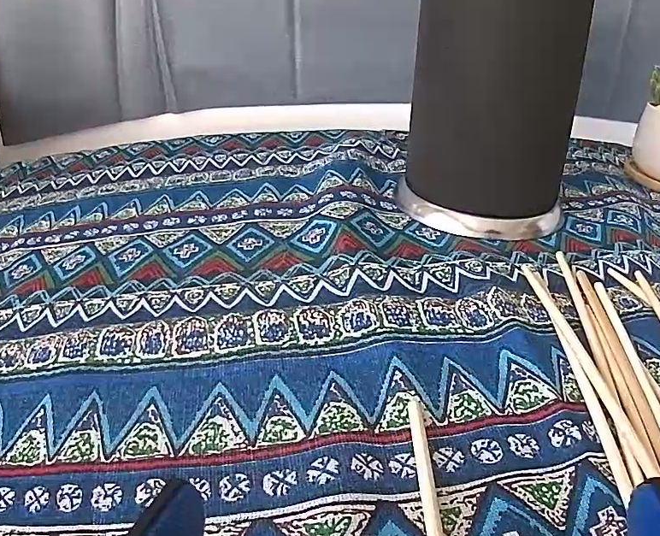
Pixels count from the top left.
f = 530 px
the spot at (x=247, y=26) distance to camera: 546 millimetres.
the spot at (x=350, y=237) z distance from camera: 294 millimetres.
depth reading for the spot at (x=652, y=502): 85 millimetres.
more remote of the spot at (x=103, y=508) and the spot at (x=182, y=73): The spot at (x=182, y=73).
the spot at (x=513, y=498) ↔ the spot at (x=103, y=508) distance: 136 millimetres.
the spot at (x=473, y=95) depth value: 285 millimetres.
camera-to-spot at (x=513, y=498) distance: 151 millimetres.
